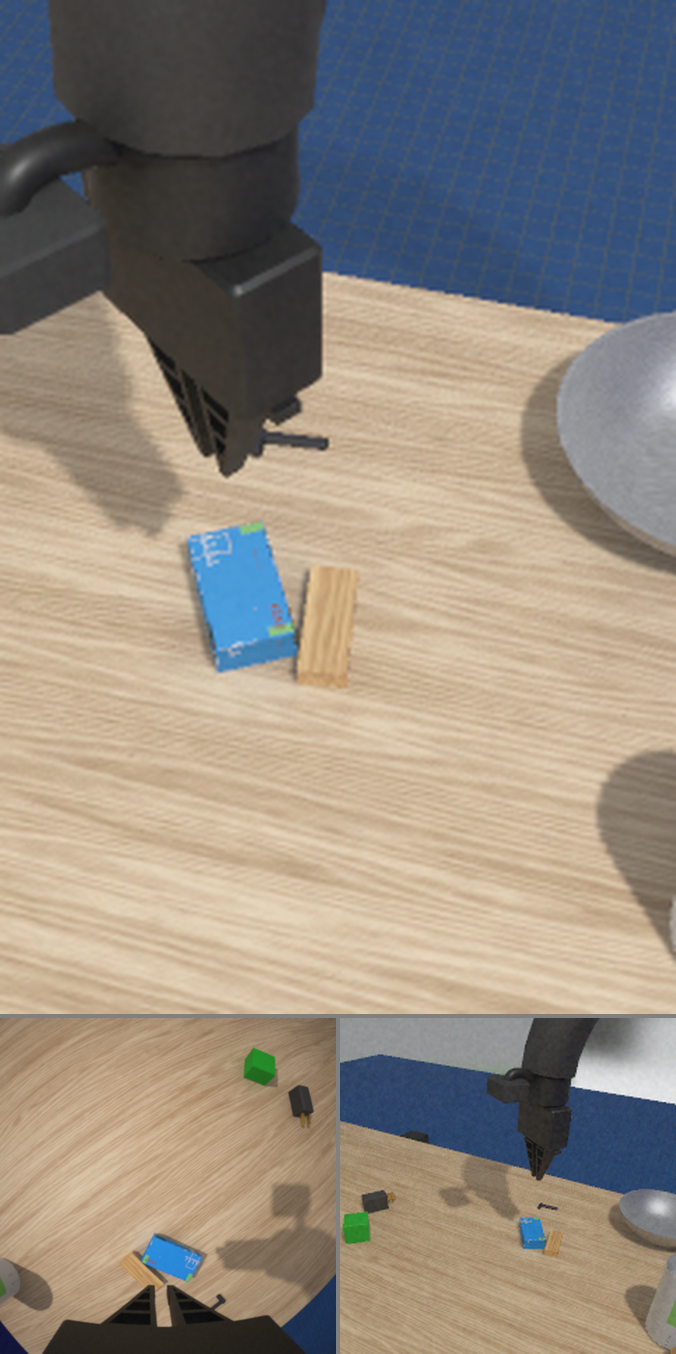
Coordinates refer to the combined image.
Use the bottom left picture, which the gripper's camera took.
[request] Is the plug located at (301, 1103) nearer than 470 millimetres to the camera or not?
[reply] yes
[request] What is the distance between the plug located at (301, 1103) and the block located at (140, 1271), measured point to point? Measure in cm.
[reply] About 34.5 centimetres apart.
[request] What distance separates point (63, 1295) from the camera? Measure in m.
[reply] I'd estimate 0.266 metres.
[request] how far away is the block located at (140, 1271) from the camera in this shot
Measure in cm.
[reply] The camera is 26.6 centimetres from the block located at (140, 1271).
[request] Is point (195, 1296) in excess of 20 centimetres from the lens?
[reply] yes
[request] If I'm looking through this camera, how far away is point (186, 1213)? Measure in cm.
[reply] It's about 28.5 centimetres away.
